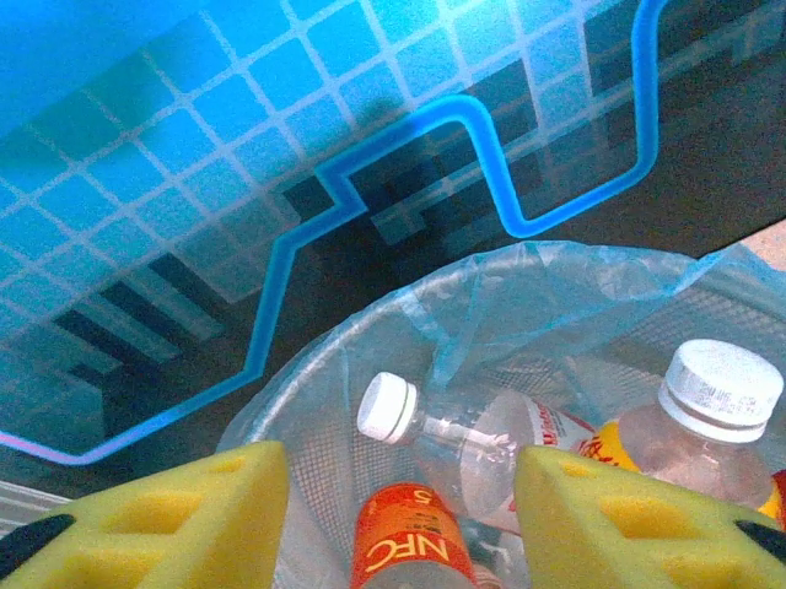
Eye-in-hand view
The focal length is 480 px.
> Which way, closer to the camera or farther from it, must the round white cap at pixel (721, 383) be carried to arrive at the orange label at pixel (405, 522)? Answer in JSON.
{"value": "farther"}
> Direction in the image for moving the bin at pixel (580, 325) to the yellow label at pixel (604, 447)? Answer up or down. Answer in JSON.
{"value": "down"}
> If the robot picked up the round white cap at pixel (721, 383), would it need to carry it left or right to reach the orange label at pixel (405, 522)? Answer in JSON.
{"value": "left"}
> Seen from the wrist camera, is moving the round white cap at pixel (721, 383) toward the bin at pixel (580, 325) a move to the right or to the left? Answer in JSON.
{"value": "left"}
